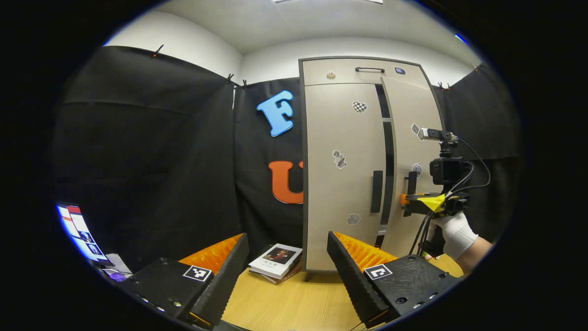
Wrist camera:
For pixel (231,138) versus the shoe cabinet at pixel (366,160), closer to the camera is the shoe cabinet at pixel (366,160).
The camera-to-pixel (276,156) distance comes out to 38 inches.
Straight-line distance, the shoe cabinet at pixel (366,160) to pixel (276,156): 25 inches.
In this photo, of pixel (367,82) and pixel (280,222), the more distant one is pixel (280,222).
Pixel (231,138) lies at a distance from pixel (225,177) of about 12 inches.
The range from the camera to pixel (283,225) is 39 inches.
